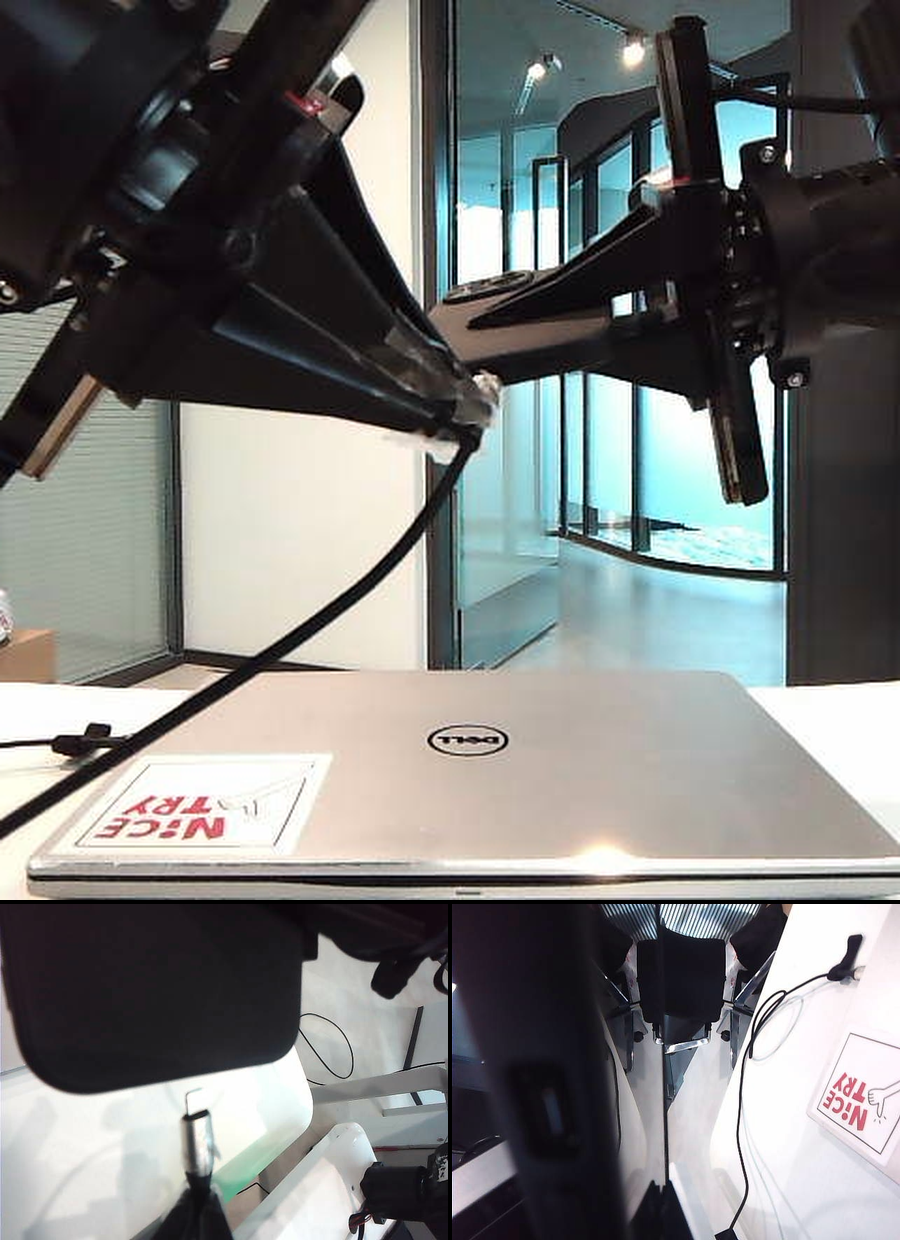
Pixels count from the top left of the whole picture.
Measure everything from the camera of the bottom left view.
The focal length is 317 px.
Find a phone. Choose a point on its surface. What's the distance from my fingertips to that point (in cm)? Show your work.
Where the fingertips would meet: at (198, 1200), depth ≈ 9.5 cm
Phone: at (151, 988), depth ≈ 7.6 cm
Ahead = object depth − fingertip depth = 7.6 − 9.5 = -1.9 cm
Right of the fingertips ≈ -0.9 cm
Down from the fingertips ≈ -5.8 cm
Straight-line distance = √(ahead² + right² + down²) = √((-1.9)² + (-0.9)² + (-5.8)²) = 6.2 cm
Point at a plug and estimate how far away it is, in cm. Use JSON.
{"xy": [196, 1127], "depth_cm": 9.6}
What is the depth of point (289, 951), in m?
0.100
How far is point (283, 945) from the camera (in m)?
0.098
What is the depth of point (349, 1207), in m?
0.355
